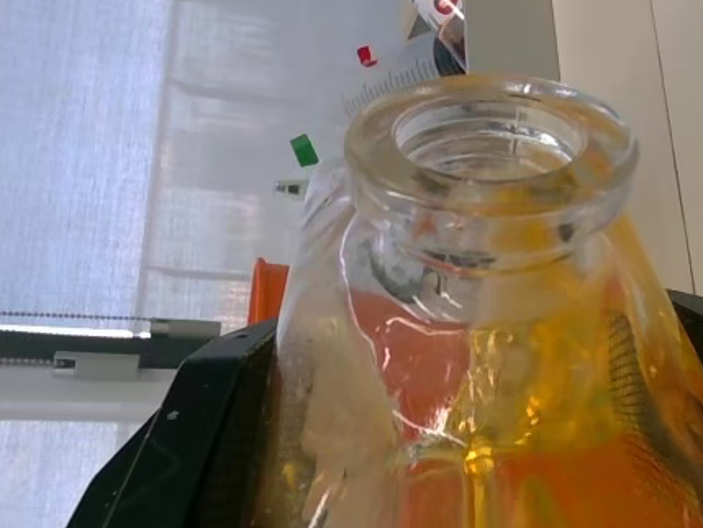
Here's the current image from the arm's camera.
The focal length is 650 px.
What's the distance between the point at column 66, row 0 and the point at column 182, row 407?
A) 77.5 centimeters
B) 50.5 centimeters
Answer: A
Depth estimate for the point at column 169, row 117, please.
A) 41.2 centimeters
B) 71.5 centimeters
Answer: B
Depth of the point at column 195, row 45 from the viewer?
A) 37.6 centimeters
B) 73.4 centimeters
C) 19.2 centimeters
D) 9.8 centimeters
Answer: B
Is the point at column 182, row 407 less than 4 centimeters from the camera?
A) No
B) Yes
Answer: A
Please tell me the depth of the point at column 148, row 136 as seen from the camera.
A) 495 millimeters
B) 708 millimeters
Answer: B
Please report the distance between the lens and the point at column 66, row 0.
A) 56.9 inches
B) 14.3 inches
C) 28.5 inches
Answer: C
